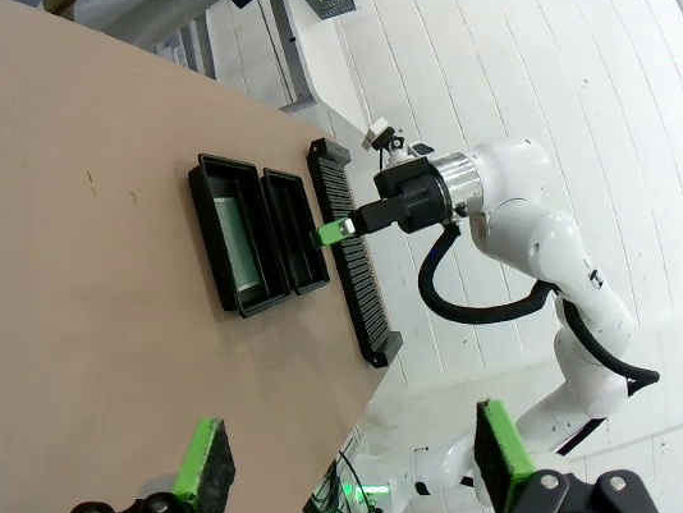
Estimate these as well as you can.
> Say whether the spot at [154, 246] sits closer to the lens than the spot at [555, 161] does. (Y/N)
Y
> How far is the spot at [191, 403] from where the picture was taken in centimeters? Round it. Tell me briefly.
The camera sees the spot at [191, 403] at a depth of 41 cm.
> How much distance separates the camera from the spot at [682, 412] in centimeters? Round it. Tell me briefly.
Measured from the camera, the spot at [682, 412] is 162 cm away.
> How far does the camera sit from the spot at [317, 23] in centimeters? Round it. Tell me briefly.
The z-distance from the camera to the spot at [317, 23] is 143 cm.
